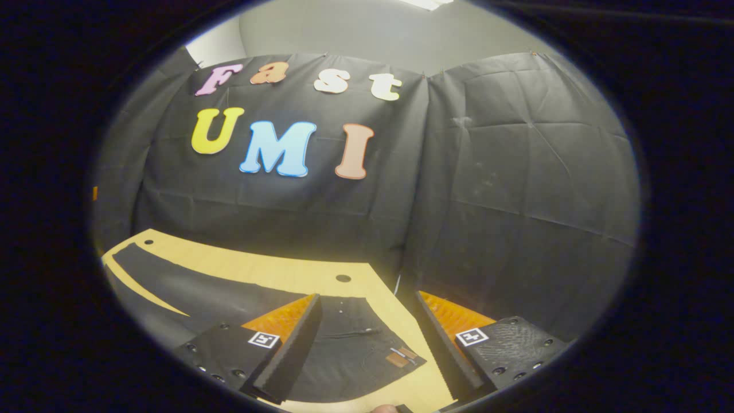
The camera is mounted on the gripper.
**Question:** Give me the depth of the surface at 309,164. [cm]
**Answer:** Approximately 79.2 centimetres.

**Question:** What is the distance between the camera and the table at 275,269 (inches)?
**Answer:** Maybe 22.1 inches.

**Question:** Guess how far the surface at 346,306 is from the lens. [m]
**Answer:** Maybe 0.414 metres.

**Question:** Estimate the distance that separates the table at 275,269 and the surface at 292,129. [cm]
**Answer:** roughly 70.2 centimetres

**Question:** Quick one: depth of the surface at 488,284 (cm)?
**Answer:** 48.0 centimetres.

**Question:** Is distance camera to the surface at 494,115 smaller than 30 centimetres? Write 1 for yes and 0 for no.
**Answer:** 0

